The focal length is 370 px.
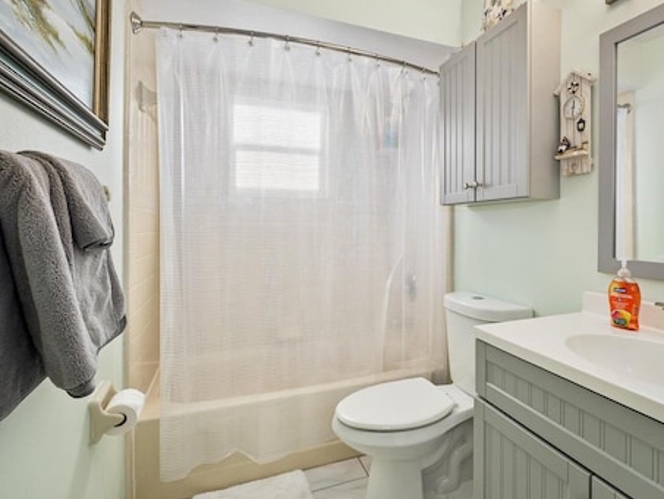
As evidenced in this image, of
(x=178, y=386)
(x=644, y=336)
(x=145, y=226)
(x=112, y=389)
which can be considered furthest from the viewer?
(x=145, y=226)

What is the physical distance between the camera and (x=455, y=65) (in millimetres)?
1696

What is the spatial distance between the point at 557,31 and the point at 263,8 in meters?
1.26

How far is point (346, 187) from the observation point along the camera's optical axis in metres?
1.80

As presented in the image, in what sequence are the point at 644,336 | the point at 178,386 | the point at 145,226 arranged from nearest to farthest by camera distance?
1. the point at 644,336
2. the point at 178,386
3. the point at 145,226

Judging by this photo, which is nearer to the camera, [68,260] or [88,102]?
[68,260]

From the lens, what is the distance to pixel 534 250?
147cm

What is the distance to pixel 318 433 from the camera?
6.02 ft

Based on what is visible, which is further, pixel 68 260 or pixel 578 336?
pixel 578 336

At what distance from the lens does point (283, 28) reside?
187 centimetres

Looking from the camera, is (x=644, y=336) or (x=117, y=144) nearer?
(x=644, y=336)

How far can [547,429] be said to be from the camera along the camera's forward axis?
87 cm

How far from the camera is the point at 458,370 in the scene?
1660 mm

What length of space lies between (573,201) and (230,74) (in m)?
1.51

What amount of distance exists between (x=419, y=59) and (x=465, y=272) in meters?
1.27

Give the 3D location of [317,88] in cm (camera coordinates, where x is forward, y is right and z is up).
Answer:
(173, -6, 76)

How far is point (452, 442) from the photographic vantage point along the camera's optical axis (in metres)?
1.52

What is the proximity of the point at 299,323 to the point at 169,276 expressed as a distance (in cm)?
58

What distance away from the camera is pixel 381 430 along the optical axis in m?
1.37

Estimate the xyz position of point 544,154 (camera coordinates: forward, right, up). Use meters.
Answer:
(1.29, 0.81, 0.36)

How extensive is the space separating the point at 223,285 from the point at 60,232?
1057 millimetres

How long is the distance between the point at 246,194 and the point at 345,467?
137 cm

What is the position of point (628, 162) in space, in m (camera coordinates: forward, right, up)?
(1.08, 0.97, 0.28)
